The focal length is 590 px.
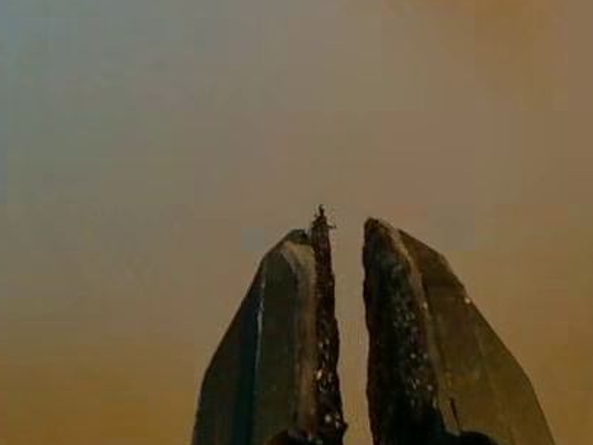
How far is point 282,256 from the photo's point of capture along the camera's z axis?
0.091 m

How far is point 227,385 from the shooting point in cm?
7.5

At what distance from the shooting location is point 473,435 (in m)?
0.069

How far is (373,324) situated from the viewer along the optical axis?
93 millimetres

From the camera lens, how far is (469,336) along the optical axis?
0.257 ft

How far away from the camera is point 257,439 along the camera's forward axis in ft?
0.223

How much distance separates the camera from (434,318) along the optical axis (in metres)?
0.080
